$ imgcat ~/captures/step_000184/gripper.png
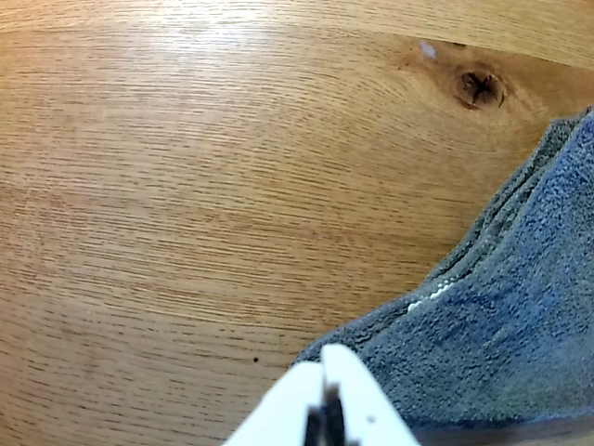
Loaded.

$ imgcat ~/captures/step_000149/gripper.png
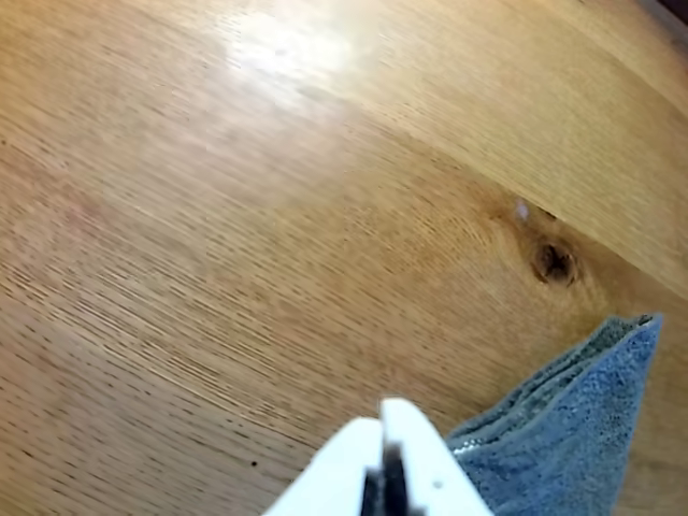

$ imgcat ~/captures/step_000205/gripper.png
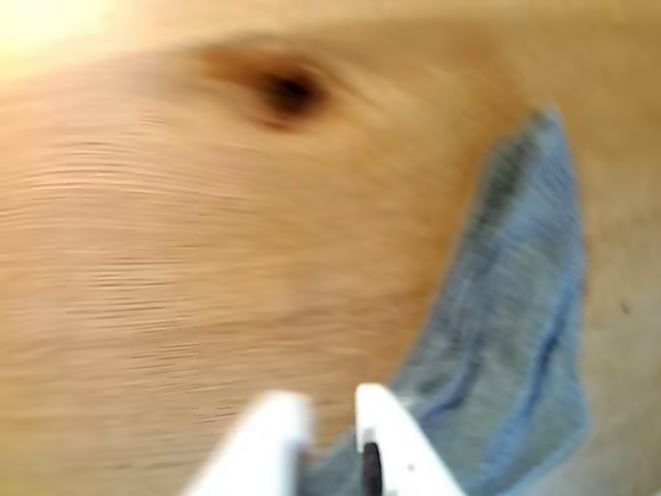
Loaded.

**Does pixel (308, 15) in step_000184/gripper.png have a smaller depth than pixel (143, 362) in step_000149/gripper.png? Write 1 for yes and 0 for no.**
0

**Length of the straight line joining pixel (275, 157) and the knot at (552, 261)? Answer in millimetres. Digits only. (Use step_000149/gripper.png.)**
102

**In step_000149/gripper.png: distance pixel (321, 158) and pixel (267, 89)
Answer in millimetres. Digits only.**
29

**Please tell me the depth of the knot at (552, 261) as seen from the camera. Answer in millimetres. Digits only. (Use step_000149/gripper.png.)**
162

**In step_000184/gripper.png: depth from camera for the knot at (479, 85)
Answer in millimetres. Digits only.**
147

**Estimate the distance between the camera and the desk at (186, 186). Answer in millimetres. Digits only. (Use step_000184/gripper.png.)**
132

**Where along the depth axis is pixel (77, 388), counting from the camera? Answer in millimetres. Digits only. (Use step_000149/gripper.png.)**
118

